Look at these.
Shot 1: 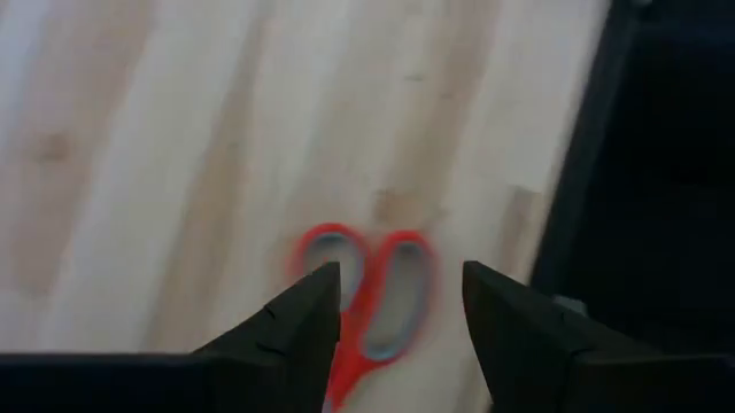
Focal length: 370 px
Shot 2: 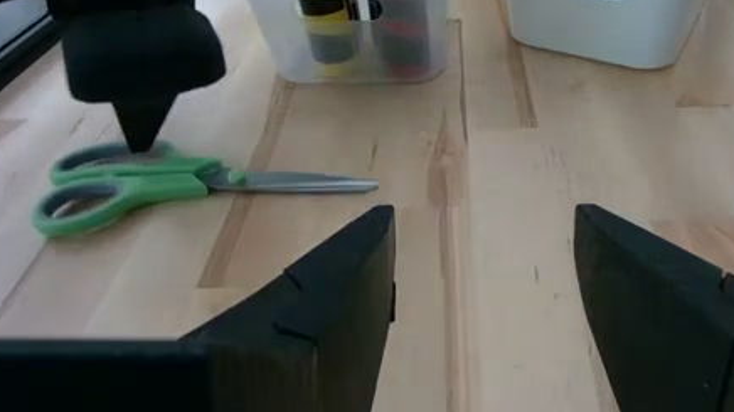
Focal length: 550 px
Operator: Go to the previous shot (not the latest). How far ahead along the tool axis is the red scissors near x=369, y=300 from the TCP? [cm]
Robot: 7.6 cm
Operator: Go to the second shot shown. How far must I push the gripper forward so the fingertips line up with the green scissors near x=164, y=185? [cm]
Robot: 17.8 cm
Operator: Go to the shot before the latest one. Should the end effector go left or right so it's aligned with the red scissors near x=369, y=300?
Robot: left
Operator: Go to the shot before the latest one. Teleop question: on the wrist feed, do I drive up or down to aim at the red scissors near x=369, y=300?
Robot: down
